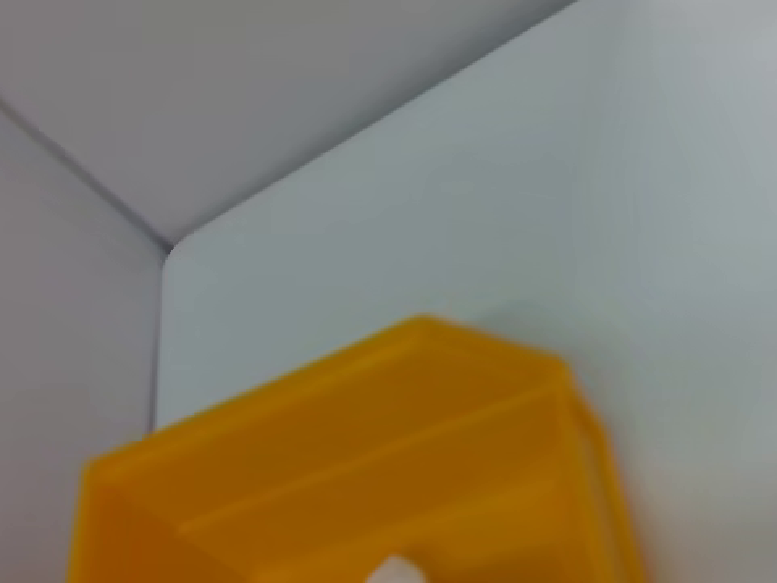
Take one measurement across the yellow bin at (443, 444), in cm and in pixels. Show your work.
True span ≈ 22.8 cm
Edge pixels: (76, 534), (630, 534)
Apparent span = 630 − 76 = 554 px
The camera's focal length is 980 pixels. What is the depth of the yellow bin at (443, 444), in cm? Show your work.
Depth = focal length × true span / apparent span = 980 × 22.8 / 554 = 40.3 cm
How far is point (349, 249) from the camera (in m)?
0.614
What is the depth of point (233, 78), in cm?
65.1
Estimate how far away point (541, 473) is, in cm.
43.6
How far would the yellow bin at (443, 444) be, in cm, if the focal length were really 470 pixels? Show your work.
Depth = focal length × true span / apparent span = 470 × 22.8 / 554 = 19.3 cm
